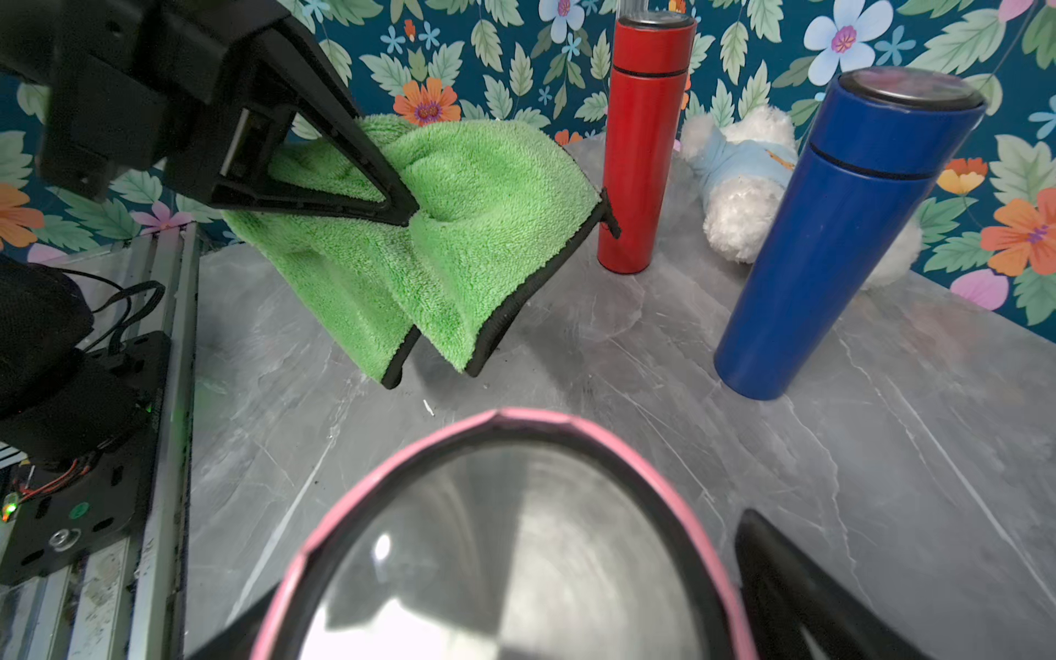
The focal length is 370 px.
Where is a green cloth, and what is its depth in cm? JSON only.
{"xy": [504, 193], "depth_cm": 18.7}
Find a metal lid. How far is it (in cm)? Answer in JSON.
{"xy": [900, 86], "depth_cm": 17.2}
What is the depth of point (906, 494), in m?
0.265
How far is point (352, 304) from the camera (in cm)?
23.0
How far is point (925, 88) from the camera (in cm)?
17.0
